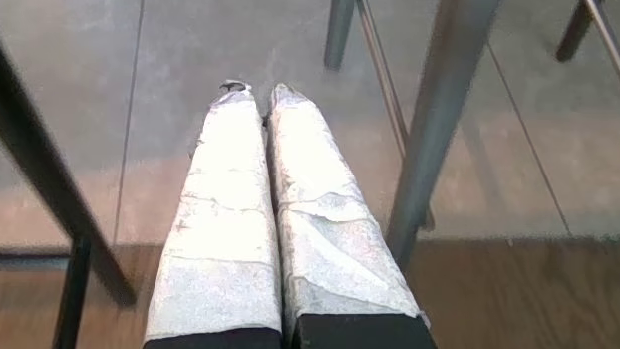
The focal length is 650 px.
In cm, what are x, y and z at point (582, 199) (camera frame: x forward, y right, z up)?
(98.8, 38.1, -3.4)

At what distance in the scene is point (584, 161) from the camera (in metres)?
1.035

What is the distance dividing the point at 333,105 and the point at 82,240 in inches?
21.43

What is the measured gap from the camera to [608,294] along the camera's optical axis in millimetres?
897

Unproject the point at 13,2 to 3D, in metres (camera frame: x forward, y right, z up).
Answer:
(1.164, -0.568, 0.332)

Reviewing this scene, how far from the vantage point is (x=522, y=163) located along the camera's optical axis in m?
1.022

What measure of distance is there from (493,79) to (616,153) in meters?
0.215

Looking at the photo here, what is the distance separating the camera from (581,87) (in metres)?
1.137

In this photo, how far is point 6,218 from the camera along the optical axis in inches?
34.32

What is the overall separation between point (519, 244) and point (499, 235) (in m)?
0.027

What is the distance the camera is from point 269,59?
44.21 inches

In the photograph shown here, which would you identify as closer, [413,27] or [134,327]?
[134,327]

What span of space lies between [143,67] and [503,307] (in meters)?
0.669

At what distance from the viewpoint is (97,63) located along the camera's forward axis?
1.083 m

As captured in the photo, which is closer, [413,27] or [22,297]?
[22,297]

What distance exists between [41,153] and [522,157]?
0.751 m

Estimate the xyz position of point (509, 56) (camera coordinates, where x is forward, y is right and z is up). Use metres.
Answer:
(1.176, 0.341, 0.206)

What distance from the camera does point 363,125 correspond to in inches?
41.21

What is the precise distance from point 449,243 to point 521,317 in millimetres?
126

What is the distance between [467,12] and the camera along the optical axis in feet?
1.777
